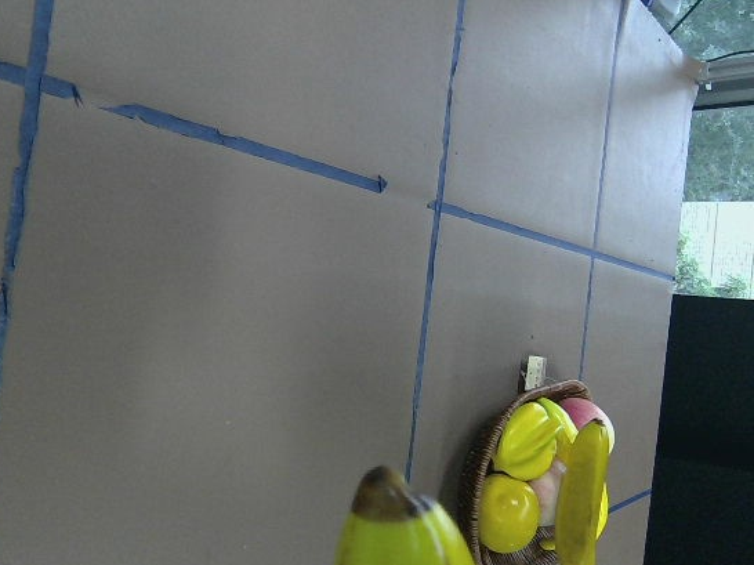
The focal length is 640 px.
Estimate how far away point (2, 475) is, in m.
0.347
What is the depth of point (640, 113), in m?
1.016
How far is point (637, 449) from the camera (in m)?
1.118
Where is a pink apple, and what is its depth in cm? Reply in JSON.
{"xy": [583, 410], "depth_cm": 77.4}
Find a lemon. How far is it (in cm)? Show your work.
Position in the image: (510, 504)
Opposite edges: (507, 553), (511, 479)
Apparent span = sqrt((511 - 507)^2 + (553 - 479)^2) = 74 px
Physical span ≈ 7.2 cm
Distance = focal length * physical span / apparent span = 640 * 7.2 / 74 = 62.3 cm
